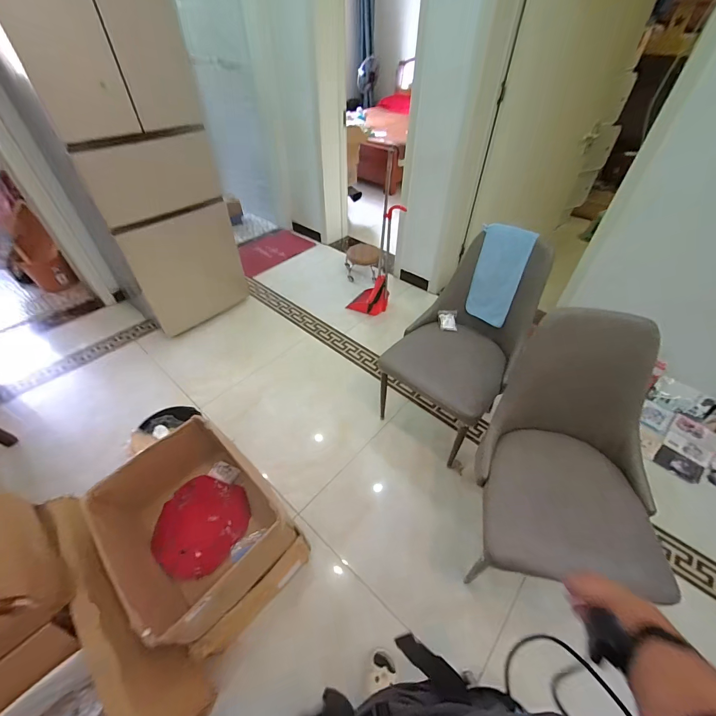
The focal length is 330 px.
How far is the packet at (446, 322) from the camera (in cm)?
150.5
